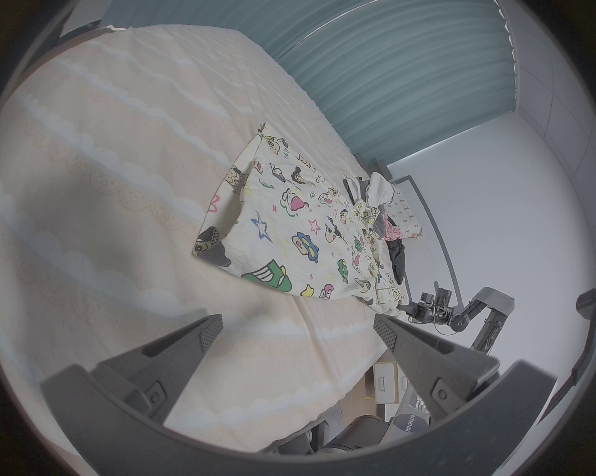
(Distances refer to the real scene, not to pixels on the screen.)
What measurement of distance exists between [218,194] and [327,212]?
230 mm

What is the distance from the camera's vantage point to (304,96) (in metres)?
0.774

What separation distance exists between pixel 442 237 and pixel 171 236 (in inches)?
70.00

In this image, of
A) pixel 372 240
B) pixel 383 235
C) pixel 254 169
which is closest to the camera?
pixel 254 169

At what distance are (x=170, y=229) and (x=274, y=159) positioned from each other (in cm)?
18.5

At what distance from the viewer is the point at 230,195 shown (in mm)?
151

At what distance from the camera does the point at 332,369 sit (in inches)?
7.14

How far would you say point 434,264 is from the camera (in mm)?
1151

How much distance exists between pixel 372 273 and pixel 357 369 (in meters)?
0.241

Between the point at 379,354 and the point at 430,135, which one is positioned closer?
the point at 379,354

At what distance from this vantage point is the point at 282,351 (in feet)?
0.449

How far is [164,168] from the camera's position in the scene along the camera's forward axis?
0.107m

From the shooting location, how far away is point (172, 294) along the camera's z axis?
88 millimetres

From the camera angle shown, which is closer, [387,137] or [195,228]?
[195,228]

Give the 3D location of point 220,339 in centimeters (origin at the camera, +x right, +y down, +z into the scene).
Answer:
(-5.8, 7.6, 10.2)

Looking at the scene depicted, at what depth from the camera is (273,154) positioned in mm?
237

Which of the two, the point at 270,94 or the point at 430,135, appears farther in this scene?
the point at 430,135

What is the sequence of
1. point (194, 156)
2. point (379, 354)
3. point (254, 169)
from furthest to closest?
point (379, 354)
point (254, 169)
point (194, 156)

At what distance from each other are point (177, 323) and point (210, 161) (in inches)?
5.99

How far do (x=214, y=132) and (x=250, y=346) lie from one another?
235 millimetres

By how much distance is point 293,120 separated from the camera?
0.416 metres

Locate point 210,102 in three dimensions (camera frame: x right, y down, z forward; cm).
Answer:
(-12.5, -19.6, 17.1)

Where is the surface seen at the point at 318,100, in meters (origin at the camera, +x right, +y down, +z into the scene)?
(0.177, -1.163, 1.097)
